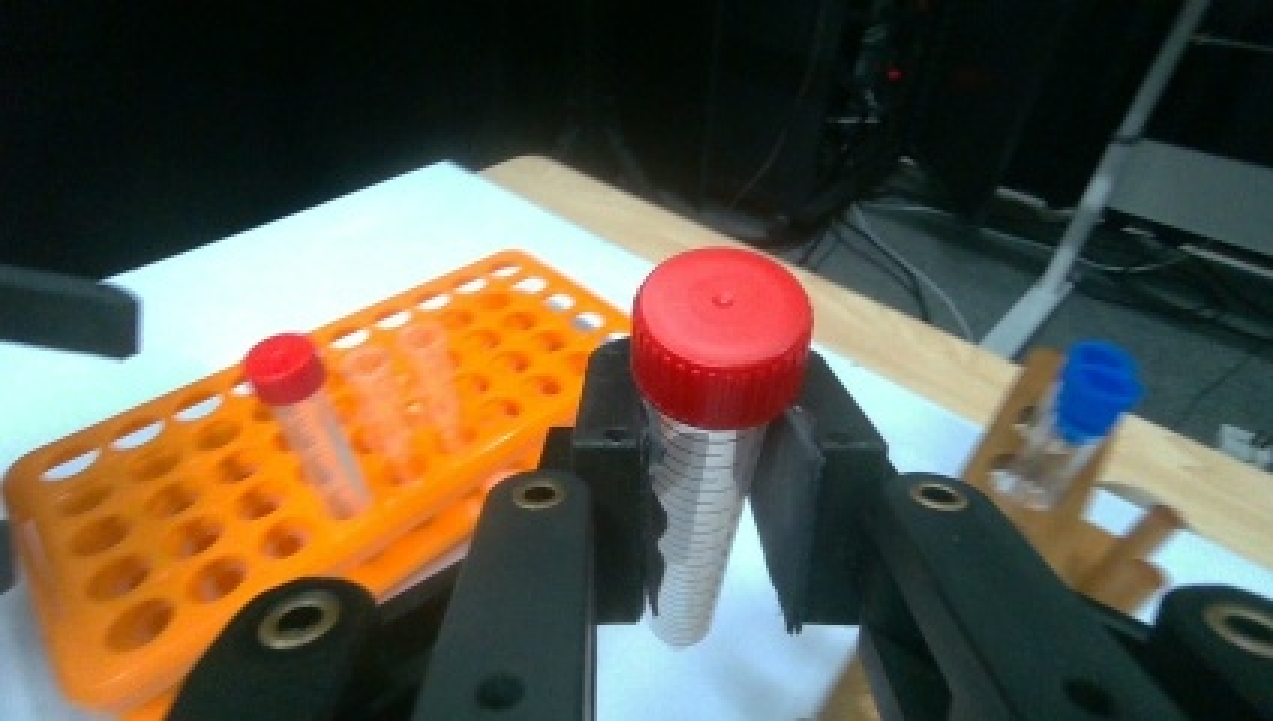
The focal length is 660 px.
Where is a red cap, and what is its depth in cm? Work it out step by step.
Pixel: (722, 316)
Edges: (723, 250), (723, 428)
Apparent size = 428 - 250 = 178 px
True size ≈ 1.9 cm
Depth = focal length * true size / apparent size = 660 * 1.9 / 178 = 7.0 cm
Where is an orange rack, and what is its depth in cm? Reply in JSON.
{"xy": [169, 518], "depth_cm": 22.7}
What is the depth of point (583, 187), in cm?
58.8
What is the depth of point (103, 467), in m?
0.244
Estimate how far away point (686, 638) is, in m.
0.142
